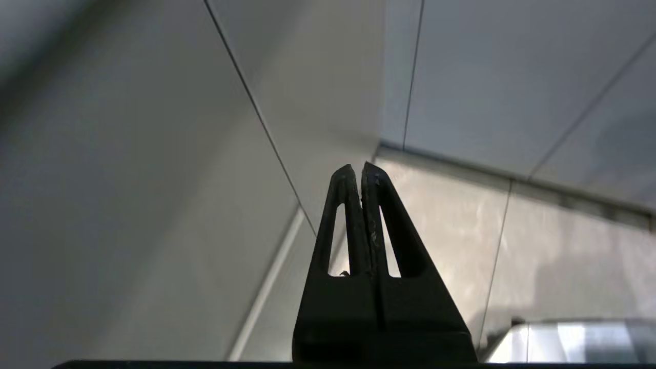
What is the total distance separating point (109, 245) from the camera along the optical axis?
19.2 cm

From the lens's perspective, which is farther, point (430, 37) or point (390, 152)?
point (390, 152)

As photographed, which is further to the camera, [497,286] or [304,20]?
[497,286]

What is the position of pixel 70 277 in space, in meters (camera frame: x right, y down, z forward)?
(-0.136, 0.047, 0.176)

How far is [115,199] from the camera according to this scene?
186 mm

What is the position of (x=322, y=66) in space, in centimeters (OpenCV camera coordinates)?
(-0.5, -14.7, 39.7)

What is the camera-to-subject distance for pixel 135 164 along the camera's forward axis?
192 millimetres

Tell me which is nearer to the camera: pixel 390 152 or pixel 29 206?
pixel 29 206

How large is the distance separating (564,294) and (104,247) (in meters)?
0.947

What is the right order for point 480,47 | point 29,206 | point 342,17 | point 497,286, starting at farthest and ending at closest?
point 497,286, point 480,47, point 342,17, point 29,206

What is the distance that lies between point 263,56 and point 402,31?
41.2cm

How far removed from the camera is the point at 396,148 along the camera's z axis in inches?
39.50

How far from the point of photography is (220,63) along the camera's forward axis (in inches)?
9.10

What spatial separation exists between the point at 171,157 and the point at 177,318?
143mm

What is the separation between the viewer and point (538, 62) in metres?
0.547

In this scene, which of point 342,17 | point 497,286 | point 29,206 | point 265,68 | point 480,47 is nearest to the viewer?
point 29,206

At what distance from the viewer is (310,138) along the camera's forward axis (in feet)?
1.414

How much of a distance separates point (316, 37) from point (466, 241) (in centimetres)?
70.5

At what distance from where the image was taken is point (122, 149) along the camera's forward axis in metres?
0.181

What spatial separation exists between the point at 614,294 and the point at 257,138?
926 millimetres

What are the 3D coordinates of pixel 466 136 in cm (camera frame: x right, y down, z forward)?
(32.9, -12.4, 77.8)

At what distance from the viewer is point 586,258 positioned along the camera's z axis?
0.815 metres

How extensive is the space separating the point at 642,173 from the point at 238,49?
2.698ft
